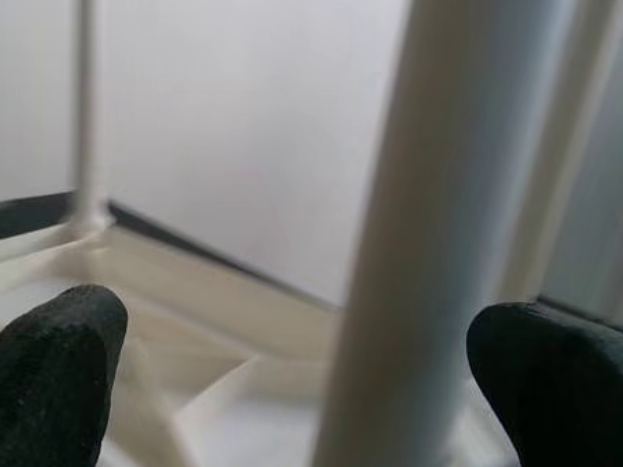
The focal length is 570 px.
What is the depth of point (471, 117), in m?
0.09
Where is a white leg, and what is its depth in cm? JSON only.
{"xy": [440, 201], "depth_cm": 9.0}
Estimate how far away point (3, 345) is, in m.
0.07
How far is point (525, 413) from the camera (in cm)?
8.3
